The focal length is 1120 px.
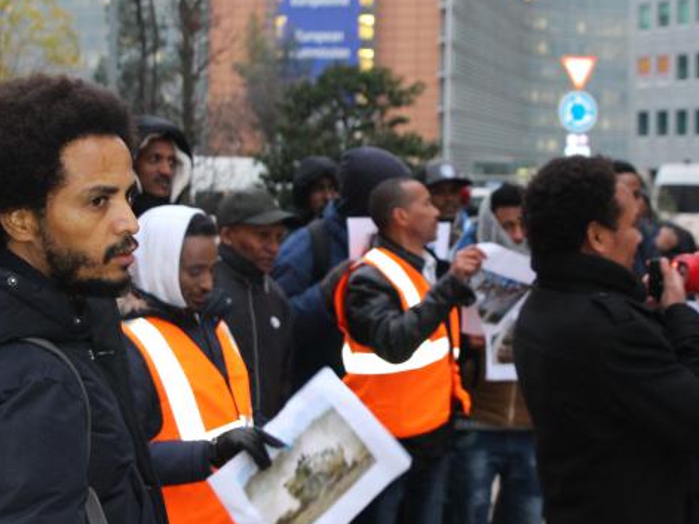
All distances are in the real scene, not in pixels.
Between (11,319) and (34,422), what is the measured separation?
0.15 m

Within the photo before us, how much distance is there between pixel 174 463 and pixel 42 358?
1274mm

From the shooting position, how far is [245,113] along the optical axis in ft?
143

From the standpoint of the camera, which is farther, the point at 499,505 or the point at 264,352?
the point at 499,505

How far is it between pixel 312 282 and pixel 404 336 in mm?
1923

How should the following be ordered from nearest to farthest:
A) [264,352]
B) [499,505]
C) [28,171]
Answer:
[28,171], [264,352], [499,505]

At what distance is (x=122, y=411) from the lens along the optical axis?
5.93ft

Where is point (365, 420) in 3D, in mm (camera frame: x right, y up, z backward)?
(50, -478, -3413)

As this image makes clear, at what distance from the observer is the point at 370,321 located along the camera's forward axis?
14.1 feet

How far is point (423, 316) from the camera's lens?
4.06 meters

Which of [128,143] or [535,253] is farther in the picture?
[535,253]

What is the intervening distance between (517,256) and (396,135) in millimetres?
13627

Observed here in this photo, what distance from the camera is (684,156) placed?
6927 cm

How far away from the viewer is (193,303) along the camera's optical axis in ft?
11.0

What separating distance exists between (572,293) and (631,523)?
0.64m

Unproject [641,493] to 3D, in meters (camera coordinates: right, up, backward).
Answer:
(0.78, -0.61, -2.97)

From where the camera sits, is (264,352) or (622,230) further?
(264,352)

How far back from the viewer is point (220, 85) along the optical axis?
80.1m

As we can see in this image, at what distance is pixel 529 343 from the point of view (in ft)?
10.5

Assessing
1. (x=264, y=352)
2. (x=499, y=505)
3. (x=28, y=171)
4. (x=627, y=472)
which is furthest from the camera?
(x=499, y=505)

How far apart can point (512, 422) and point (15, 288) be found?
364 cm

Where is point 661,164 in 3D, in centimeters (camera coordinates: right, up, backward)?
(2003, 628, -7110)

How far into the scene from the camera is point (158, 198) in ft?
16.1
